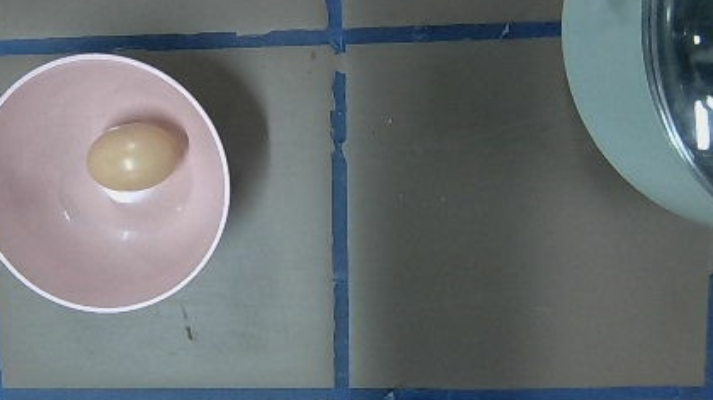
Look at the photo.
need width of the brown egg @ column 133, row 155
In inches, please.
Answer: 2.2 in
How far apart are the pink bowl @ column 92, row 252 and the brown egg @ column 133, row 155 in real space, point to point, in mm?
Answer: 73 mm
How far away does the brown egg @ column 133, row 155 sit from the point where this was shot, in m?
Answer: 0.476 m
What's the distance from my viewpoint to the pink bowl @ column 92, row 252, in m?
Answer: 0.501 m
